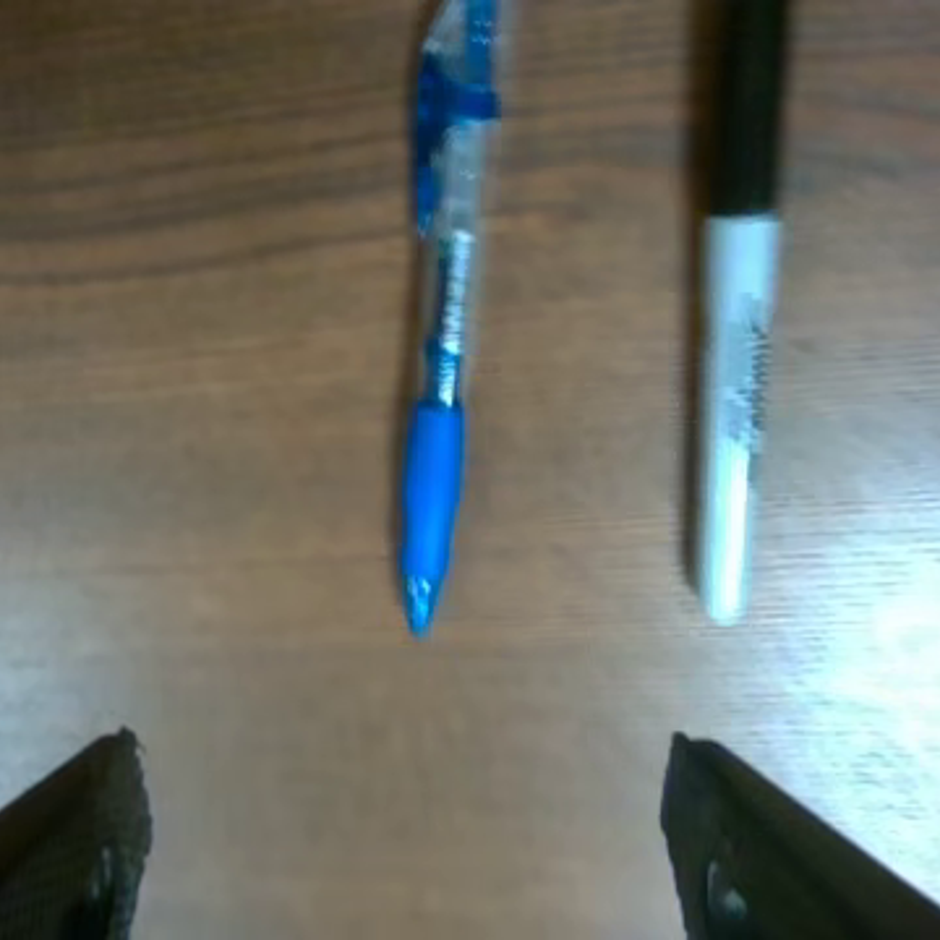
In this picture, the pen at [716, 560] is left of the gripper or right?
a. right
b. left
=> a
How far should I advance the hand so its fingertips are level with the pen at [716, 560]?
a. 36 centimetres
b. 4 centimetres
c. 9 centimetres
d. 18 centimetres
=> c
